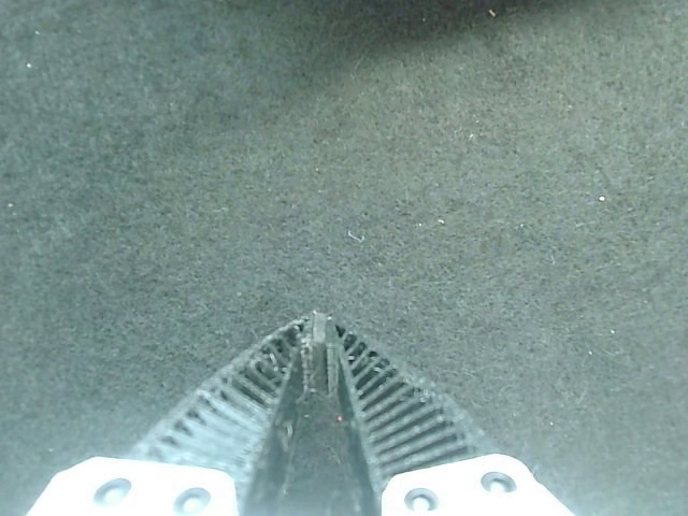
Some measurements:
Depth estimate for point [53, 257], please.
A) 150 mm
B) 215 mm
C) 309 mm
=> A
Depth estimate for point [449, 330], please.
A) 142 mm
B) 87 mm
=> A
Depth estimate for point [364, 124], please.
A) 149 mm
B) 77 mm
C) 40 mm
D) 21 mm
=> A
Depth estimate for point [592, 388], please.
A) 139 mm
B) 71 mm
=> A
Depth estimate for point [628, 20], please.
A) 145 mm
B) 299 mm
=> A
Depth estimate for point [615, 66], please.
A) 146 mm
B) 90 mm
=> A
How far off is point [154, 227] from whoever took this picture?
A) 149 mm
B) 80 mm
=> A
